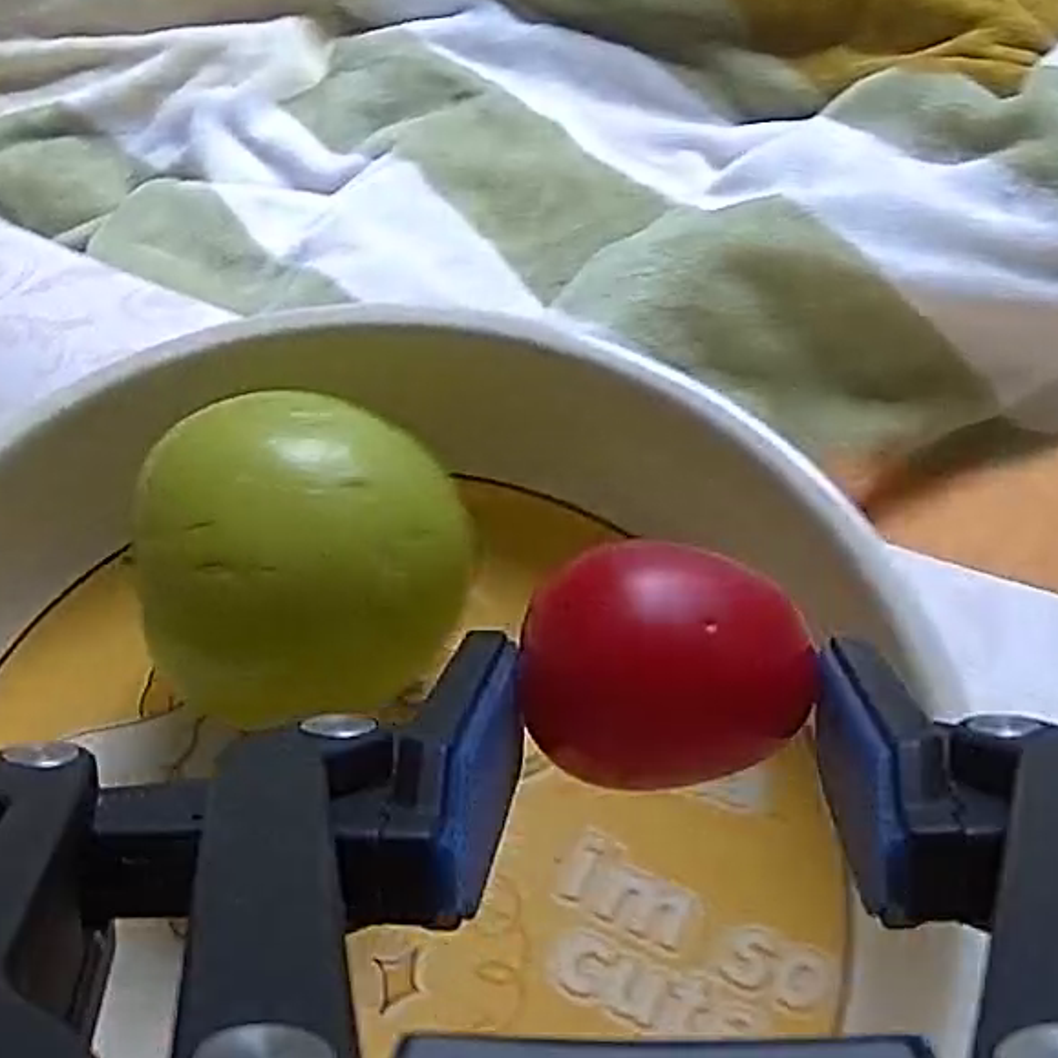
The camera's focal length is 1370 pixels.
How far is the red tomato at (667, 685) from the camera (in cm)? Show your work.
Real span: about 2.5 cm
Edge pixels: (667, 543), (667, 788)
Span in the image = 788 - 543 = 245 px
Distance from the camera = focal length * real span / span in the image = 1370 * 2.5 / 245 = 14.0 cm
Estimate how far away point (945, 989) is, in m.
0.151
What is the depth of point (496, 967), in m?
0.194
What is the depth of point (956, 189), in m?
0.446
